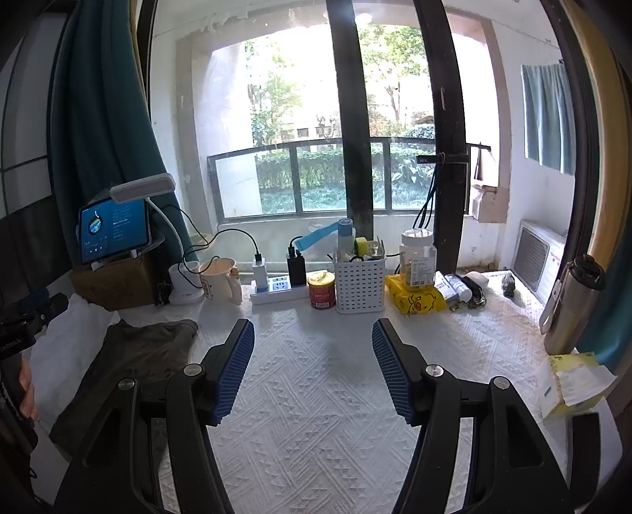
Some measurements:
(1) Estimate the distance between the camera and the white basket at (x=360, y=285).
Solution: About 445 mm.
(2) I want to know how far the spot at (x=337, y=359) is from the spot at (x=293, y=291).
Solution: About 205 mm apart.
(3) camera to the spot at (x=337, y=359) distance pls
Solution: Maybe 369 mm.
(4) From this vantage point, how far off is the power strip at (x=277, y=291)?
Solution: Roughly 532 mm.
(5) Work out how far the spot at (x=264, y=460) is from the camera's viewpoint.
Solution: Close to 215 mm.
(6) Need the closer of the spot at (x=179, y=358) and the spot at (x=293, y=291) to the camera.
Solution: Should be the spot at (x=179, y=358).
